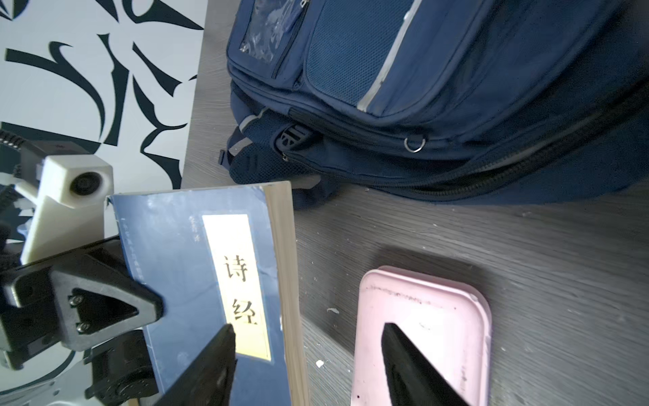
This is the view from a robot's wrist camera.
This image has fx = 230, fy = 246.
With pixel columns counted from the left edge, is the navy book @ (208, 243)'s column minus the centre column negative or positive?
negative
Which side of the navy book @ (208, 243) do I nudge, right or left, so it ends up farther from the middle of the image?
right
